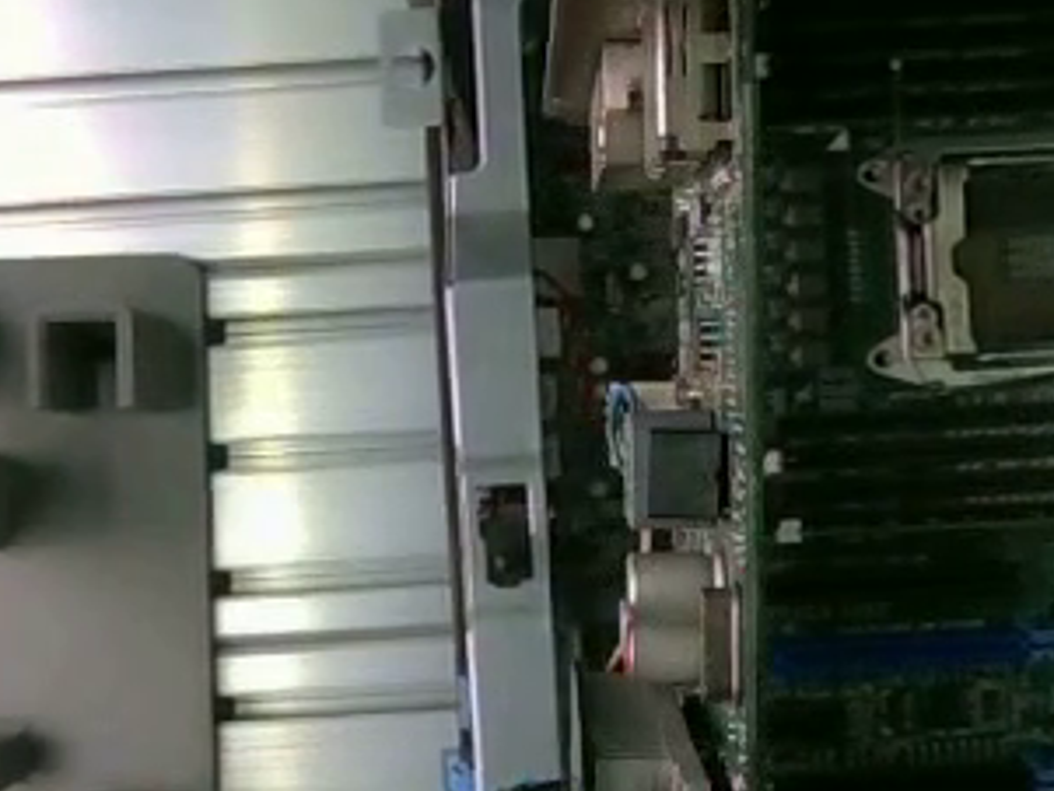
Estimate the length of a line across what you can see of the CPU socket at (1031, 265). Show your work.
Real span ~ 7.4 cm
Edge pixels: (1023, 133), (1038, 378)
Span in the image = sqrt((1038 - 1023)**2 + (378 - 133)**2) = 245 px
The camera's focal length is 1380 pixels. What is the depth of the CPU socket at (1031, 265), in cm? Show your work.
Depth = focal length * real span / span in the image = 1380 * 7.4 / 245 = 41.7 cm
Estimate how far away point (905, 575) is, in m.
0.42
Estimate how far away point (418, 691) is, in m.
0.43
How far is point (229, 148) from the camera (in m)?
0.43
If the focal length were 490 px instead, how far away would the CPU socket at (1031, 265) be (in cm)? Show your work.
Depth = focal length * real span / span in the image = 490 * 7.4 / 245 = 14.8 cm
